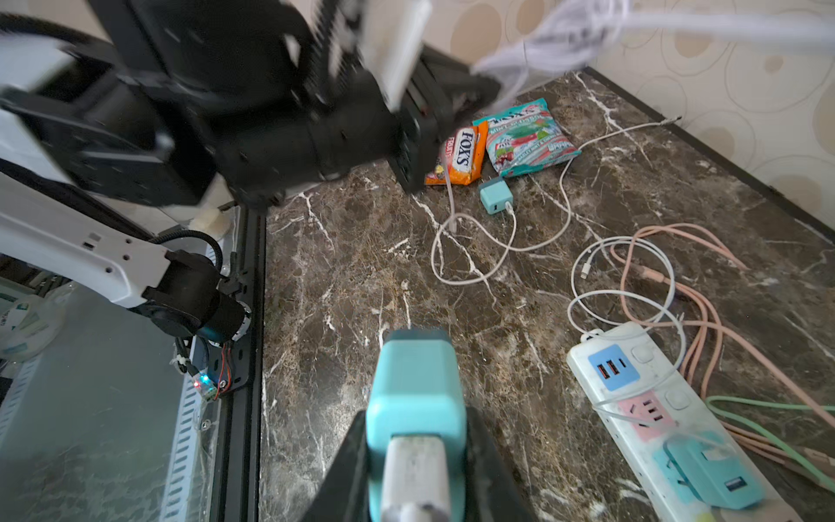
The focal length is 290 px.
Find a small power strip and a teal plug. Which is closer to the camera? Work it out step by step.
Small power strip: pixel (703, 483), depth ≈ 21.2 cm
Teal plug: pixel (494, 191), depth ≈ 44.9 cm
Depths: 21.2 < 44.9
Closer: small power strip
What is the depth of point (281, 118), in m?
0.161
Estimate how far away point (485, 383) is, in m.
0.338
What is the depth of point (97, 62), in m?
0.158
